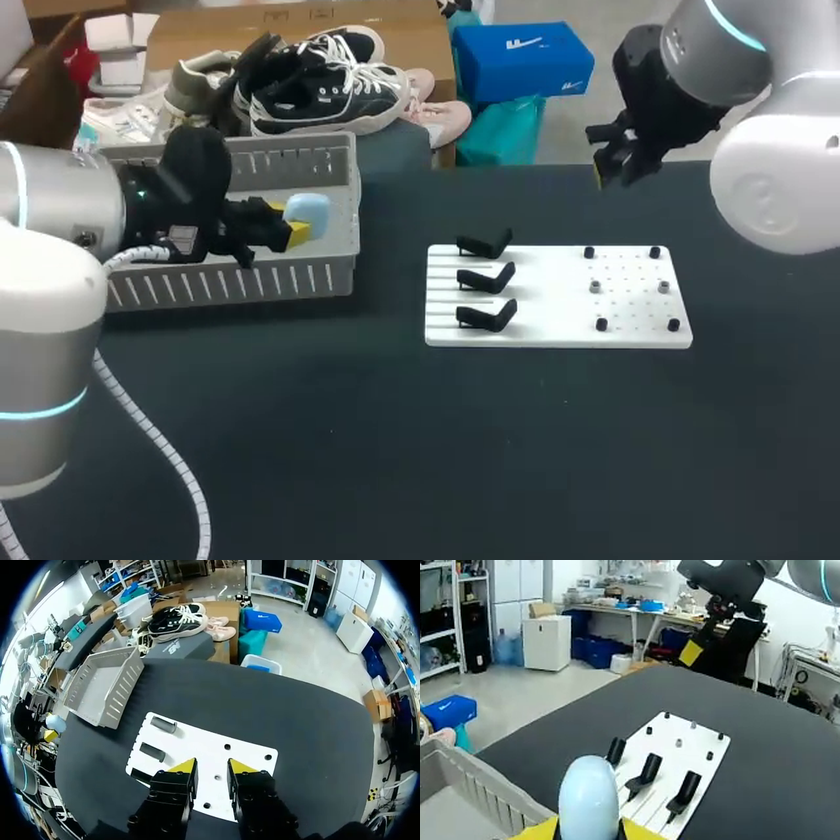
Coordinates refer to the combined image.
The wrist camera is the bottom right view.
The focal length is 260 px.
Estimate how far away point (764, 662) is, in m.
2.557
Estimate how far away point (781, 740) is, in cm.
47.4
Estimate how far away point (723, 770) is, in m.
0.390
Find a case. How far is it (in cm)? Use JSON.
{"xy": [589, 810], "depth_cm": 9.2}
